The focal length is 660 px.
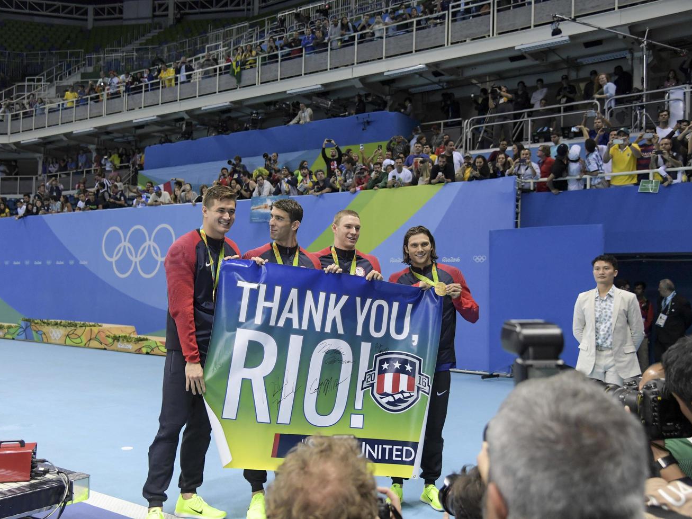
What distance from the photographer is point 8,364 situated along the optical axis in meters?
11.2

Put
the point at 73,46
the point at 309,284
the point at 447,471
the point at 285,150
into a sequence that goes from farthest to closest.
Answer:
the point at 73,46 > the point at 285,150 > the point at 447,471 > the point at 309,284

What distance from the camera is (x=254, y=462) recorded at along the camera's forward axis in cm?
387

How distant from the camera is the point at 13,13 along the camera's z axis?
33.1 m

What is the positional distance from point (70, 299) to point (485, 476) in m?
17.6

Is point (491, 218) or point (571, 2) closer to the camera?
point (491, 218)

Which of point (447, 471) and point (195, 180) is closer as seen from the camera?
point (447, 471)

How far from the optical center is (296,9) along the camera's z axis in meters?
23.1

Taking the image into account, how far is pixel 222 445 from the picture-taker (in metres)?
3.81

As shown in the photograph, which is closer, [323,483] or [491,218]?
[323,483]

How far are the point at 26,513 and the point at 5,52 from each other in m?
34.4

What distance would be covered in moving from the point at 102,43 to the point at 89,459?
30.3 metres

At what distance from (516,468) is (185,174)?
752 inches

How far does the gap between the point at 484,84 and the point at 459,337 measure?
924 cm

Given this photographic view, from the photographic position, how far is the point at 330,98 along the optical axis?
19.6 m

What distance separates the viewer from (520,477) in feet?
3.33

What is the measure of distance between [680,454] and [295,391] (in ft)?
7.74

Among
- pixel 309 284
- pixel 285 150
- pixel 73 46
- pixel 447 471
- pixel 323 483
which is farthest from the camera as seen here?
pixel 73 46

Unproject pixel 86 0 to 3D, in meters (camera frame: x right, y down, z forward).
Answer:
(-13.15, -13.11, 33.27)

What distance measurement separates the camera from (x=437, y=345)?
4281 mm

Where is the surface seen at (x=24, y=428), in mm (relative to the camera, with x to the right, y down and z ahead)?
(-3072, 1614, 6266)

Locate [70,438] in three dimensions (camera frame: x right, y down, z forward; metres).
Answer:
(-2.48, 1.62, 5.93)

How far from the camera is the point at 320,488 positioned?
1448mm
